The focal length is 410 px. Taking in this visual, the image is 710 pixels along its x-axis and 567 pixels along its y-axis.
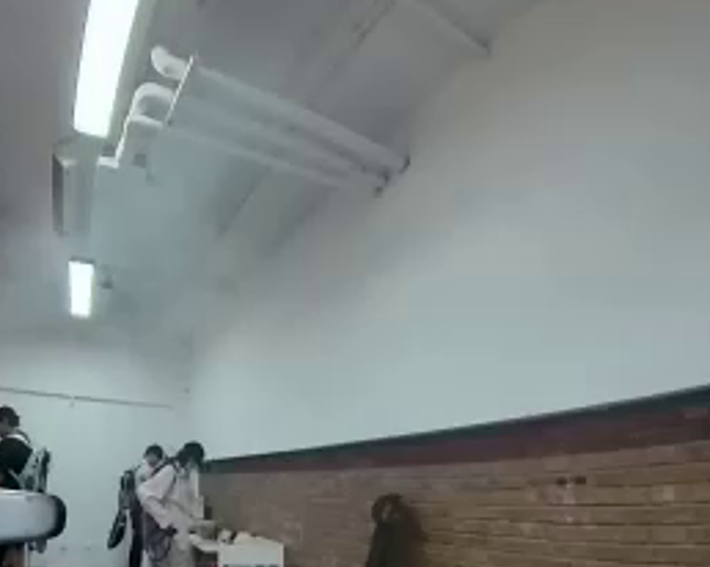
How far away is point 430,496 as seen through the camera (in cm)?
169.5

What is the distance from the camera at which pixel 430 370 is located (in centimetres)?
175.2

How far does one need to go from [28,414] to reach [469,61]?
514.3 centimetres

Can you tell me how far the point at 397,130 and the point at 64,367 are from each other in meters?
4.36

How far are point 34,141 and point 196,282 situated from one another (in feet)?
6.30

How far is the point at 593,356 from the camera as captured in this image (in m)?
1.22

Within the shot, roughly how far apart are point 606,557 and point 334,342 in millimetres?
1715

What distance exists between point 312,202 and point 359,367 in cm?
138.1

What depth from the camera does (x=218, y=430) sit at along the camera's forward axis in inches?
145.64

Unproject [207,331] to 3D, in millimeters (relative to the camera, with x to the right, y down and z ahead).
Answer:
(-1711, 521, 4634)

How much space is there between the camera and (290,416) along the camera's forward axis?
103.22 inches

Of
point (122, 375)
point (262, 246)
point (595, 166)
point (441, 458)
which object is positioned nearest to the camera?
point (595, 166)

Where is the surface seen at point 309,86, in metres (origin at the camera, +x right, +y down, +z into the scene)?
(-0.220, -1.066, 2.233)

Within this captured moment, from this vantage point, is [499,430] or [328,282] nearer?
[499,430]

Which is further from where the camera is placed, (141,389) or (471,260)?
(141,389)

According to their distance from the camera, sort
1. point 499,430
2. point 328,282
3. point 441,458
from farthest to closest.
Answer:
point 328,282 > point 441,458 > point 499,430

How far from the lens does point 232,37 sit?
2.07m

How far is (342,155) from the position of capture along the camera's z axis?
88.14 inches

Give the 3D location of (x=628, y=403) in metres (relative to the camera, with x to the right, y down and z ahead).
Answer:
(0.886, 0.336, 1.199)

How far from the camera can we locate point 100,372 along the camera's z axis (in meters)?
4.28

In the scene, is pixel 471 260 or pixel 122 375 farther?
pixel 122 375

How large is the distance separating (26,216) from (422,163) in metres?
3.42

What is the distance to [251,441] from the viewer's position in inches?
119.04
